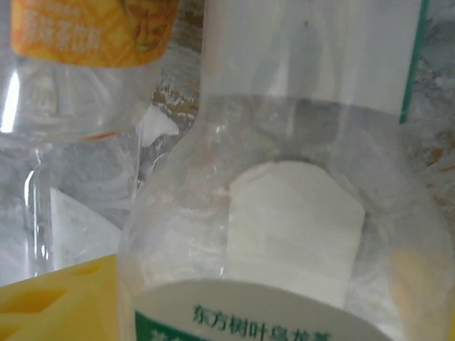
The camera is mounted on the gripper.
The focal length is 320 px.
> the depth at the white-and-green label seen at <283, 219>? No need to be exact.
0.08 meters.
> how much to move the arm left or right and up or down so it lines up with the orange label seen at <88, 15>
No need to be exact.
0.03 meters to the left, then 0.07 meters up.
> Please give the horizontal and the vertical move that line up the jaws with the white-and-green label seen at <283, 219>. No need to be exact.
0.00 meters to the right, then 0.02 meters up.
